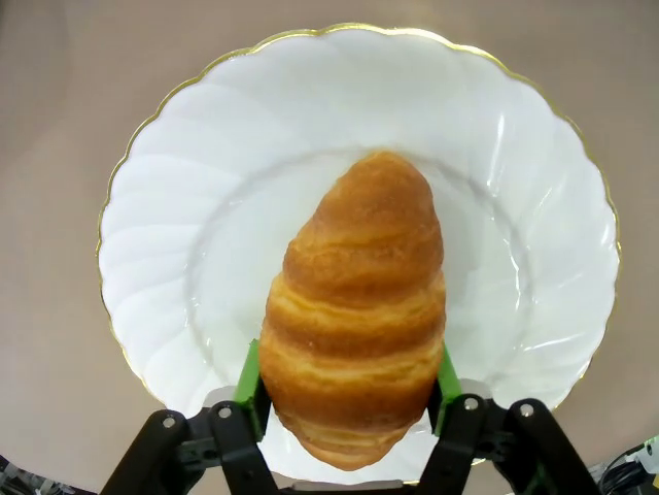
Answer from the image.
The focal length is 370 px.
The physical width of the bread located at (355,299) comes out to 5.7 cm.
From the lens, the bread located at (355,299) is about 10.1 cm away.
